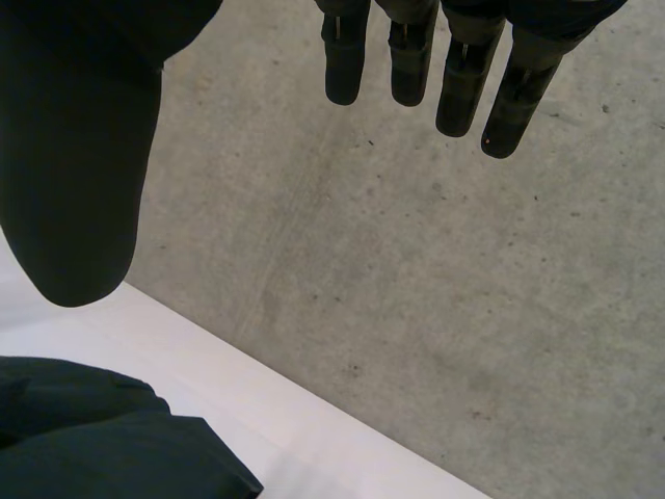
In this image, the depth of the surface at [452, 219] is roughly 0.632 m.
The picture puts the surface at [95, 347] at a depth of 0.592 m.
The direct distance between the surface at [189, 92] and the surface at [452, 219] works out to 0.517 m.
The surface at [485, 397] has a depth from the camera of 0.631 m.
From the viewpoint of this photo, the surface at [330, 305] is 0.690 m away.
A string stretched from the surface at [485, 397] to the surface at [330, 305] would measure 0.282 m.
